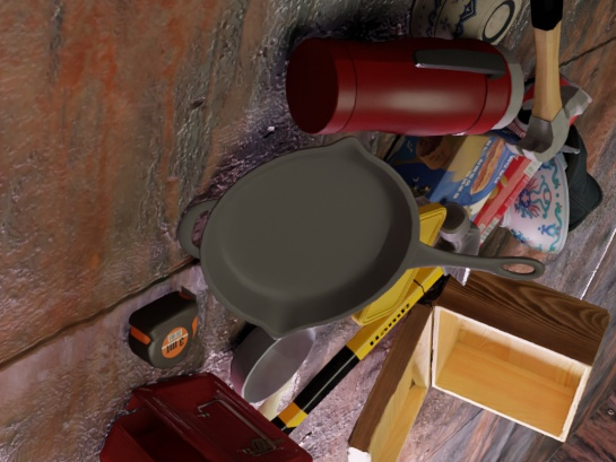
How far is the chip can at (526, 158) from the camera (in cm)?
127.4
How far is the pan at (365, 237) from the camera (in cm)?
93.5
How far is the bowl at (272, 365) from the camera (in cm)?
109.0
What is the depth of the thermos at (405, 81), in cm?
86.4
